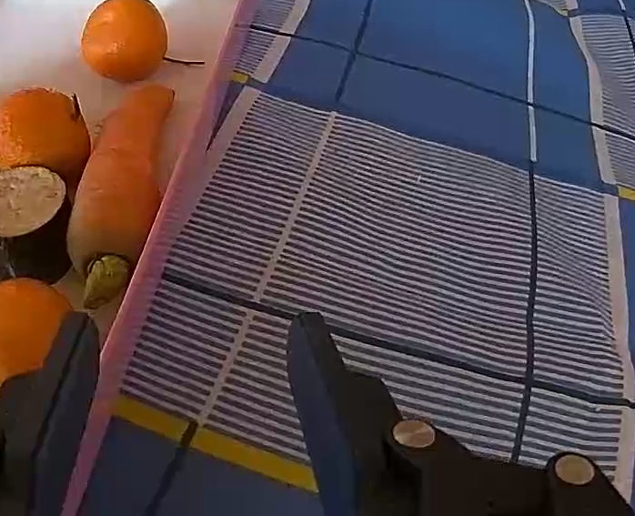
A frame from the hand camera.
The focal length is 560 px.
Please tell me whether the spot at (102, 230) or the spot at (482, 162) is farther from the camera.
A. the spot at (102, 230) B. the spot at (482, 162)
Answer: B
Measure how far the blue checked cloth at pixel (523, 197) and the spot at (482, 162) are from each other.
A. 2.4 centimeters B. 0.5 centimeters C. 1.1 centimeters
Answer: A
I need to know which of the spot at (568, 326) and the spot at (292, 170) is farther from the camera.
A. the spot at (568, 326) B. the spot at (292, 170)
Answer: B
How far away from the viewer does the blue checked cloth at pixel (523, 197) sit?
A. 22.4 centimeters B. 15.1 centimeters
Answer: A
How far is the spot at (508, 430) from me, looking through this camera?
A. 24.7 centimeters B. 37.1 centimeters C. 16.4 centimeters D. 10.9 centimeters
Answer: C
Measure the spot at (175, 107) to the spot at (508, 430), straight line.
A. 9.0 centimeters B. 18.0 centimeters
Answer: B
